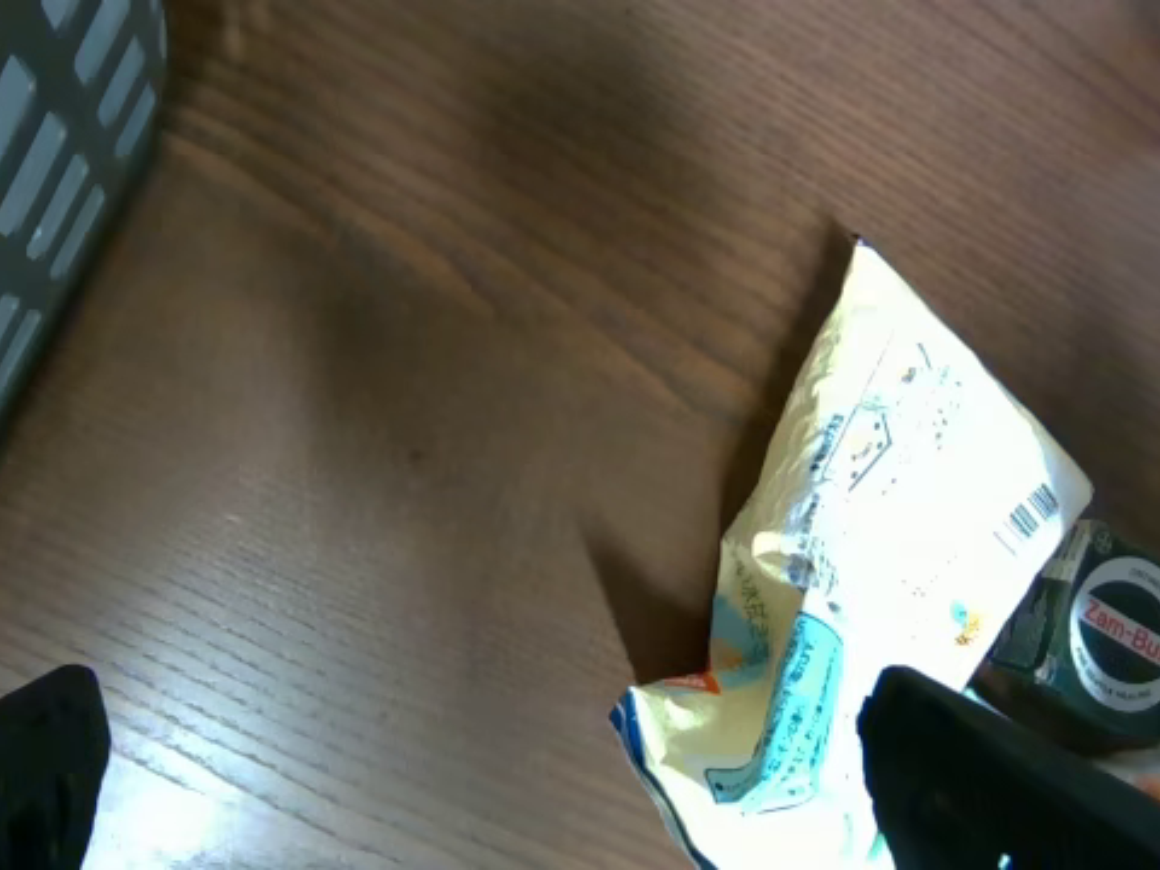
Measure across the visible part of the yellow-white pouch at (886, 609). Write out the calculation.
True size ≈ 9.8 cm
Edge pixels: (731, 528), (979, 658)
Size in pixels = √((979 - 731)² + (658 - 528)²) = 280 px
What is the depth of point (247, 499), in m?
0.257
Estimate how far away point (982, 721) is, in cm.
7.7
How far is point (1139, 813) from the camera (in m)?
0.063
